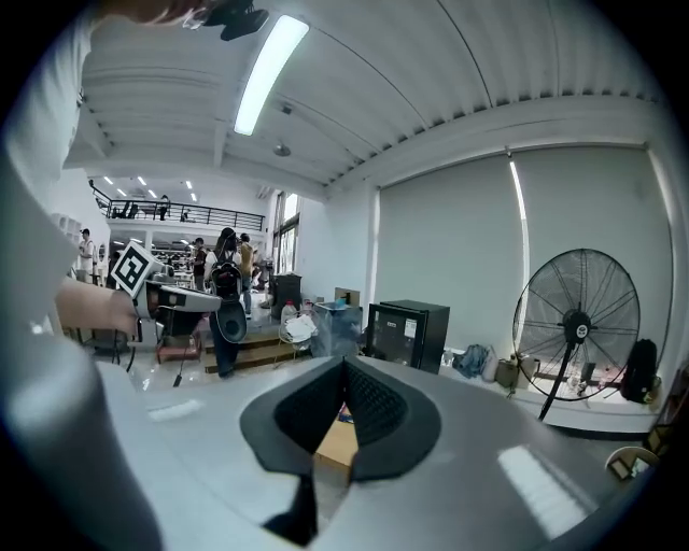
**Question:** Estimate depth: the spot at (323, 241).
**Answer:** Around 2.98 m.

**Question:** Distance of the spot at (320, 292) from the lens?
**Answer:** It's 3.01 m away.

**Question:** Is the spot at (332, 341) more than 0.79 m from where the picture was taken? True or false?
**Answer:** True

